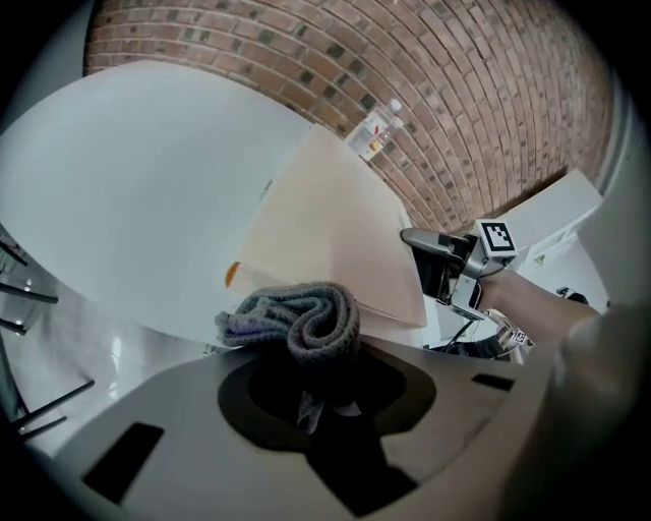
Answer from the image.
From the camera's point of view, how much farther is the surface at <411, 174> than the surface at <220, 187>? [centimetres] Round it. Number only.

42

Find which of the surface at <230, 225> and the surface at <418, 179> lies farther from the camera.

surface at <418, 179>

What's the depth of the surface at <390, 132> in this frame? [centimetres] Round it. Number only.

40

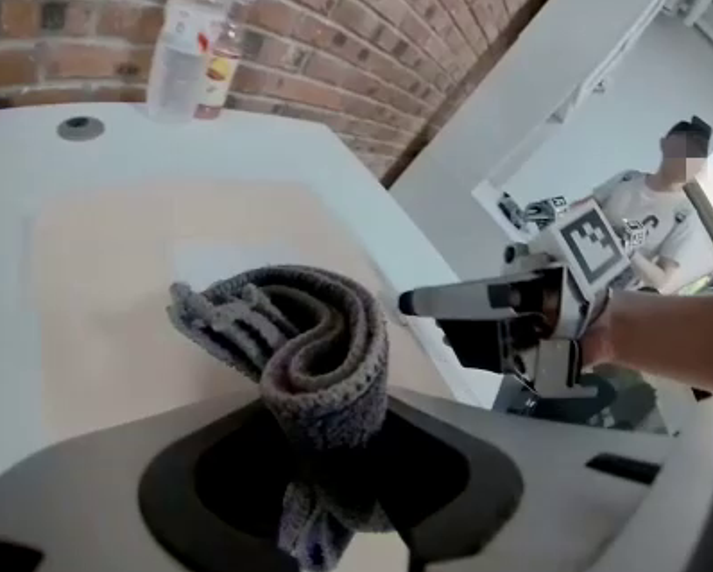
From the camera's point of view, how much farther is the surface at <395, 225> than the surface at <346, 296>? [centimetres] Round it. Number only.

36

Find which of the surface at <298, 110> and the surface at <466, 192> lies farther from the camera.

surface at <466, 192>

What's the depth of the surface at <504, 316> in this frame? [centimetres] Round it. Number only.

20

